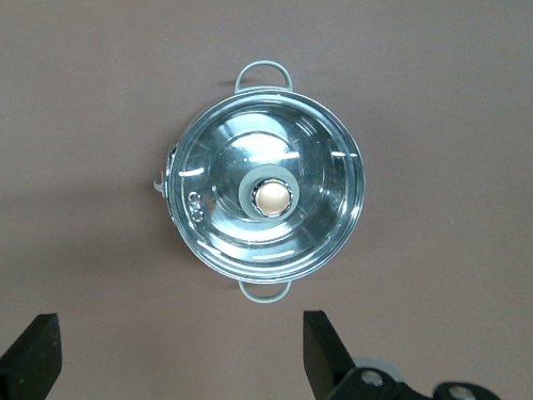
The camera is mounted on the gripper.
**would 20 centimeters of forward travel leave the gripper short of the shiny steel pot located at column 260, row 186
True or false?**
True.

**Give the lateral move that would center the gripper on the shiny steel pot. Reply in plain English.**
Measured left/right from the fingertips, the shiny steel pot sits 7.0 centimeters to the right.

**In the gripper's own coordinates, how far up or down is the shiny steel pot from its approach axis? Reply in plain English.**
The tool-frame vertical offset from the gripper line to the shiny steel pot comes out to 0.6 centimeters up.

